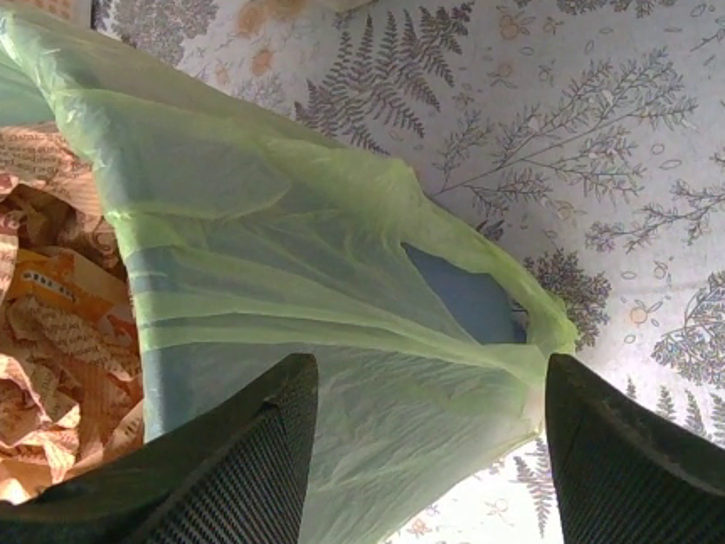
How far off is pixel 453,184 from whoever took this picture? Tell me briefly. Somewhere near 415 mm.
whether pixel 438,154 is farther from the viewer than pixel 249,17 no
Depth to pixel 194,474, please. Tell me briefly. I'd estimate 83 mm.
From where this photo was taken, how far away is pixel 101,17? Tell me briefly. That's 644 mm.
